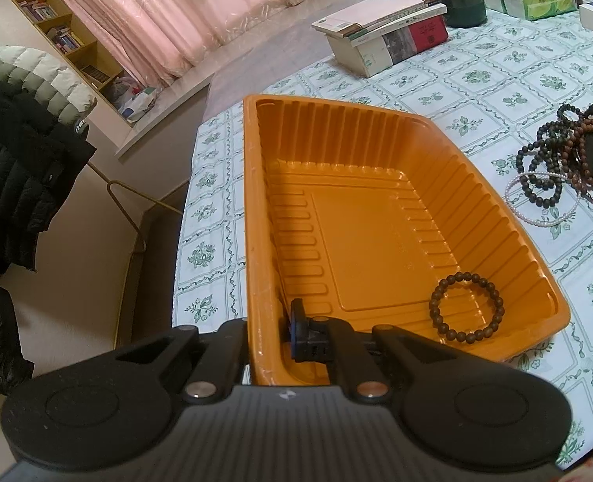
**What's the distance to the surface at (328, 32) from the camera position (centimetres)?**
about 45.5 centimetres

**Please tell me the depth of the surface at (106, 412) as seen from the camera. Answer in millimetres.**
about 42 millimetres

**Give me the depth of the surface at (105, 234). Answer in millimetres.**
about 1270 millimetres

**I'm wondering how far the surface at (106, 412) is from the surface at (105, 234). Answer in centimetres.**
about 154.9 centimetres

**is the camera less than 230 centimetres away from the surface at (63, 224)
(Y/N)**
Y

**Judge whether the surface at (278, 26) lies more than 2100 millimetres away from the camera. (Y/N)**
N

